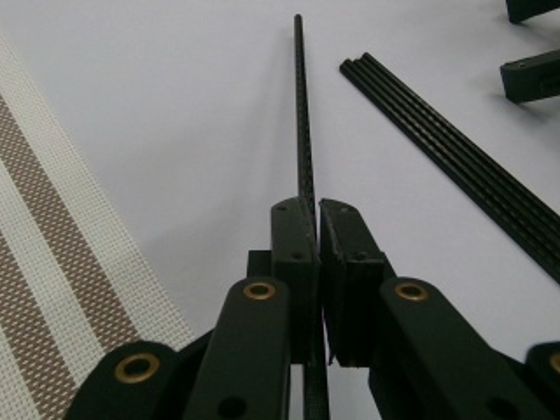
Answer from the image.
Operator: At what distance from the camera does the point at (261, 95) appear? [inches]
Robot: Approximately 7.6 inches.
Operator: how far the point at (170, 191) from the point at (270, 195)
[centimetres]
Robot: The distance is about 4.2 centimetres.
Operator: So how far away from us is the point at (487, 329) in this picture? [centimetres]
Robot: Around 15.0 centimetres.
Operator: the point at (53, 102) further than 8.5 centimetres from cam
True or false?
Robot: True.
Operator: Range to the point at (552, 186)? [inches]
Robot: Its depth is about 7.7 inches.
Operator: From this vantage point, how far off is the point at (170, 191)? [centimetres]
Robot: Roughly 15.7 centimetres from the viewpoint.
